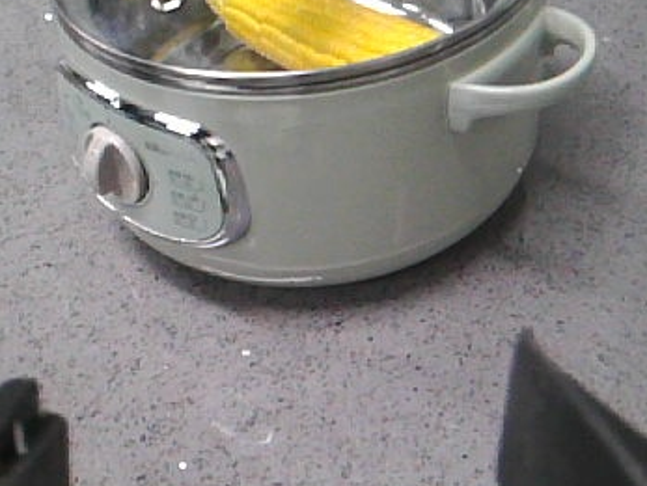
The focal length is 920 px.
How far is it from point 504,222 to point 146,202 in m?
0.192

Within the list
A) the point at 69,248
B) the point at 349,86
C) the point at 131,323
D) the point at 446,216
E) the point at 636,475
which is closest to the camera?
the point at 636,475

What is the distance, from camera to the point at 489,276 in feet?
1.513

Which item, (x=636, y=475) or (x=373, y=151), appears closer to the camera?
(x=636, y=475)

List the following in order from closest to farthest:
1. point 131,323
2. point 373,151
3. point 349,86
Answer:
point 349,86 < point 373,151 < point 131,323

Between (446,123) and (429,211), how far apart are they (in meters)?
0.047

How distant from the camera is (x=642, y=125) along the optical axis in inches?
21.09

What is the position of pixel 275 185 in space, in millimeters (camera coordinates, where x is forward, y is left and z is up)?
(382, 20, 24)

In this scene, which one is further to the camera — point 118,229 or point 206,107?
point 118,229

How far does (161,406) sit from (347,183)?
0.134 metres

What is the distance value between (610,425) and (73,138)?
0.377 meters

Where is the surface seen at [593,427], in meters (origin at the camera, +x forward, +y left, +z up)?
(0.097, -0.027, -0.019)

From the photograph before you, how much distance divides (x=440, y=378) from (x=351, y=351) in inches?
1.68

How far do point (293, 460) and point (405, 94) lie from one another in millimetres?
161

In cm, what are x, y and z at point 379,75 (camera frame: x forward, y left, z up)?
(35.7, -2.2, 6.5)

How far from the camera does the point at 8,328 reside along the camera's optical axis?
17.91 inches

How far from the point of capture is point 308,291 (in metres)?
0.460

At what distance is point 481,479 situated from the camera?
0.386 metres

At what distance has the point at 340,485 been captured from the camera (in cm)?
38.7

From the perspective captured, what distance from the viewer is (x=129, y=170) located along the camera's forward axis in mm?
395

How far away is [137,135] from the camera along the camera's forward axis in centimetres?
38.4

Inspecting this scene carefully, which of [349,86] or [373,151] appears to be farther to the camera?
[373,151]

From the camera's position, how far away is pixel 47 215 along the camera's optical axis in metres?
0.511
